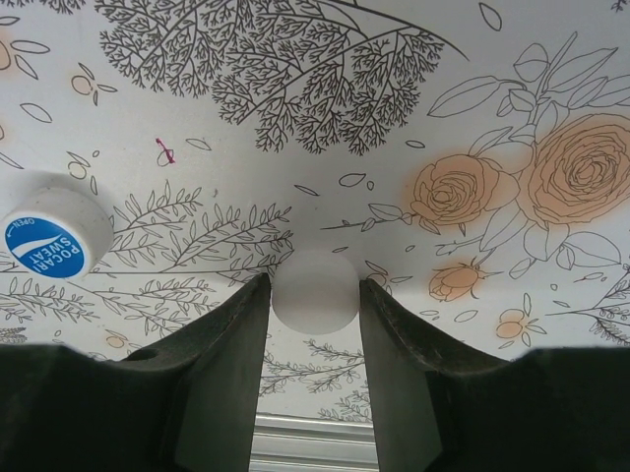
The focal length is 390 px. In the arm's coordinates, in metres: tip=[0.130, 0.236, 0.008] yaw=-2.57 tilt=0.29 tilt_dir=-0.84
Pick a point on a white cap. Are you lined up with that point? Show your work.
White cap: at (313, 289)
Where the gripper would land: (312, 284)
Offset right in the picture: about 0.000 m
Offset up in the picture: about 0.004 m
Picture right, in the arm's axes = (cos(yaw), sin(yaw)) = (cos(-2.57), sin(-2.57)) = (-0.841, -0.541)
Picture up, in the arm's axes = (-sin(yaw), cos(yaw)) = (0.541, -0.841)
Move = offset right * picture right + offset up * picture up = 0.000 * (-0.841, -0.541) + 0.004 * (0.541, -0.841) = (0.002, -0.003) m
Goal = tip + move = (0.130, 0.236) + (0.002, -0.003) = (0.132, 0.233) m
Length of the move = sqrt(0.002^2 + (-0.003)^2) = 0.004 m
Lined up (within 0.02 m)? 0.004 < 0.02, so yes
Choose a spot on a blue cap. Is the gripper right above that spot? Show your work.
Blue cap: at (44, 243)
Where the gripper would land: (312, 284)
Offset right in the picture: about -0.086 m
Offset up in the picture: about 0.028 m
Picture right, in the arm's axes = (cos(yaw), sin(yaw)) = (cos(-2.57), sin(-2.57)) = (-0.841, -0.541)
Picture up, in the arm's axes = (-sin(yaw), cos(yaw)) = (0.541, -0.841)
Move = offset right * picture right + offset up * picture up = -0.086 * (-0.841, -0.541) + 0.028 * (0.541, -0.841) = (0.087, 0.023) m
Goal = tip + move = (0.130, 0.236) + (0.087, 0.023) = (0.217, 0.259) m
Length of the move = sqrt(0.087^2 + 0.023^2) = 0.090 m
Lined up (within 0.02 m)? 0.090 >= 0.02, so no
